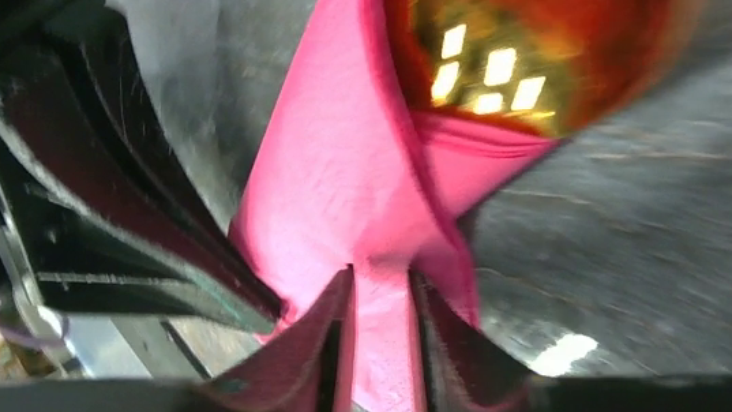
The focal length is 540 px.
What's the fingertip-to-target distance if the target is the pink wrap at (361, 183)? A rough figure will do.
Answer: 3 cm.
